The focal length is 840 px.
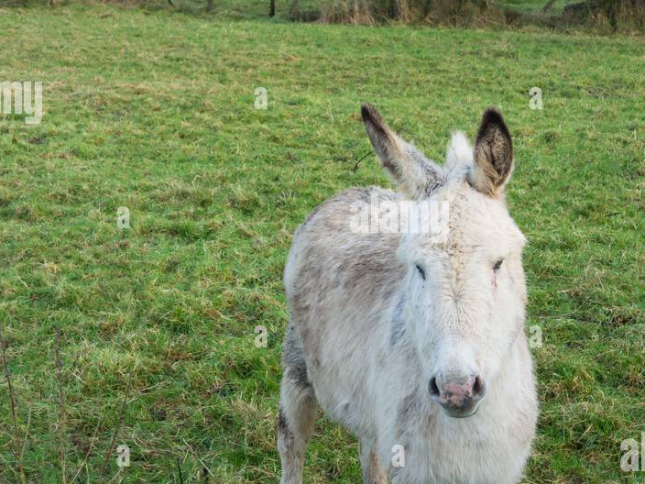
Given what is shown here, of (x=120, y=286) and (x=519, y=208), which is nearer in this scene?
(x=120, y=286)

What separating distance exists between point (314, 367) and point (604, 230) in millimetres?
4932

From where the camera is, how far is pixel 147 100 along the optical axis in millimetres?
13691

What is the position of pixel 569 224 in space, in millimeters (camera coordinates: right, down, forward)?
(2582, -188, 8642)

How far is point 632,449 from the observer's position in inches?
203

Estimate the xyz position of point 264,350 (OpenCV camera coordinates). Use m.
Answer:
(-0.44, 0.83, 6.51)

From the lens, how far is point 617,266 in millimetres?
7603

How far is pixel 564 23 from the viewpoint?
22309mm

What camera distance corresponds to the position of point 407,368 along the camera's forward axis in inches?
140

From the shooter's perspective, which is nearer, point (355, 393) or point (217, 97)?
point (355, 393)

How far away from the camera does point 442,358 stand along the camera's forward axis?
9.28 ft

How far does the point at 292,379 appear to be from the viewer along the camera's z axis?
4.77 m

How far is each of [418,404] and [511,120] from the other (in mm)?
9609

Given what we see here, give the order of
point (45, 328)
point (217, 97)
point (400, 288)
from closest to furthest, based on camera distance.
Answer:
point (400, 288) → point (45, 328) → point (217, 97)

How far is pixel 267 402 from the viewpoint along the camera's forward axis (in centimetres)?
590

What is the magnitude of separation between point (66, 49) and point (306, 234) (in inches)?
562

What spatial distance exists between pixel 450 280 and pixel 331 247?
67.3 inches

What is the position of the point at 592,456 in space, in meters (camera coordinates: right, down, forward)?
(1.70, 1.36, 5.18)

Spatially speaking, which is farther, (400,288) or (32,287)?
(32,287)

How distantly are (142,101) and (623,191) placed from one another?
774 centimetres

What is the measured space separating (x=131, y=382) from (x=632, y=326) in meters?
3.84

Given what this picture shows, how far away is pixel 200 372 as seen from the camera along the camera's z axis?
6235 millimetres

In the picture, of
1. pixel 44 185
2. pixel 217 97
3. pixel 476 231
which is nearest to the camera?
pixel 476 231
